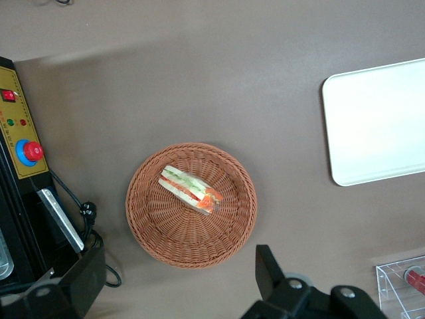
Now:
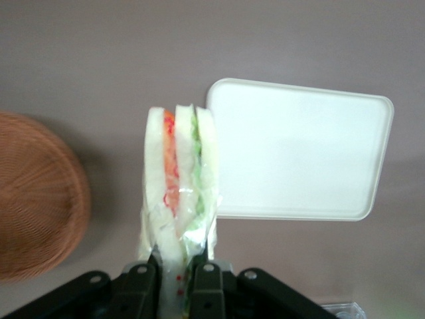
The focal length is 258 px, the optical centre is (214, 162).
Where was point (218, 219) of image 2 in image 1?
[350, 186]
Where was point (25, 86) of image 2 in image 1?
[192, 119]
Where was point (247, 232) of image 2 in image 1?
[376, 192]
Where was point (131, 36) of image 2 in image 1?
[257, 62]
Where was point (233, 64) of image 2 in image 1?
[336, 60]
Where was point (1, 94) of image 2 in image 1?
[178, 129]
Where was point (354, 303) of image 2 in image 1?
out of view
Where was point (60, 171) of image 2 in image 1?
[227, 174]
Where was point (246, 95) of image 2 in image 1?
[351, 81]
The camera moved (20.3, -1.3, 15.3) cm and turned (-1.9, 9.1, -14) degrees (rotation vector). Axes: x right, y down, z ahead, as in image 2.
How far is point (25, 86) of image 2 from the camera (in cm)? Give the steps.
Match in image 1: (192, 119)
Lens distortion: small
With the camera's turn undone = (192, 119) rotated by (1.9, -9.1, 14) degrees = (163, 100)
Disparity in x = 163 - 25 = 138 px
Pixels from centre = 163 - 214 = -51 px
Depth = (focal length * move right - pixels from centre * move ahead) / disparity = (258 * 20.3 - (-51) * 15.3) / 138 = (5237.4 - (-780.3)) / 138 = 6017.7 / 138 = 43.6 cm
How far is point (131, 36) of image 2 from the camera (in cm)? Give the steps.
Match in image 1: (257, 62)
Lens distortion: small
With the camera's turn undone = (257, 62) rotated by (1.9, -9.1, 14) degrees = (240, 63)
Disparity in x = 240 - 131 = 109 px
Pixels from centre = 240 - 214 = 26 px
Depth = (focal length * move right - pixels from centre * move ahead) / disparity = (258 * 20.3 - 26 * 15.3) / 109 = (5237.4 - 397.8) / 109 = 4839.6 / 109 = 44.4 cm
